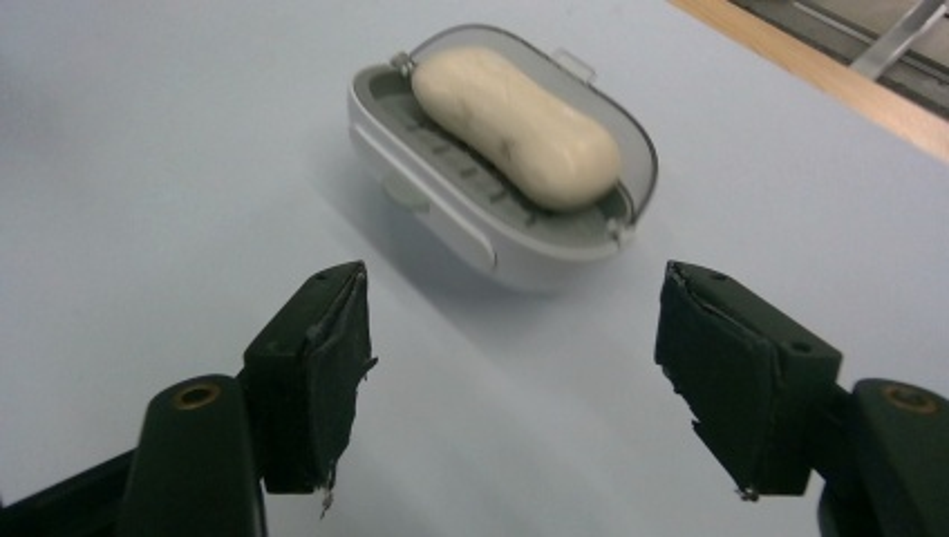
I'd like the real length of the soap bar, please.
92 mm
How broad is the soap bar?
36 mm
